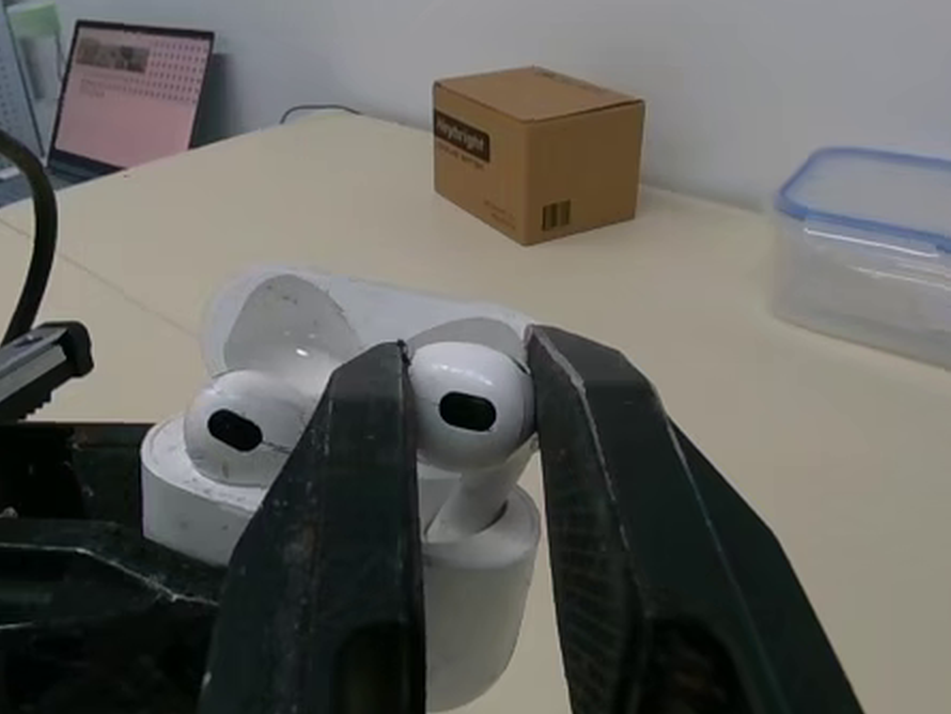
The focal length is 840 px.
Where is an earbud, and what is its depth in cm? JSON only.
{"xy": [242, 426], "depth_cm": 10.0}
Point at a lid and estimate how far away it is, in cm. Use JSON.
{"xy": [528, 95], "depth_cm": 63.7}
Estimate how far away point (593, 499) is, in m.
0.069
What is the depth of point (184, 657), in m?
0.092
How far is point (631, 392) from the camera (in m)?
0.078
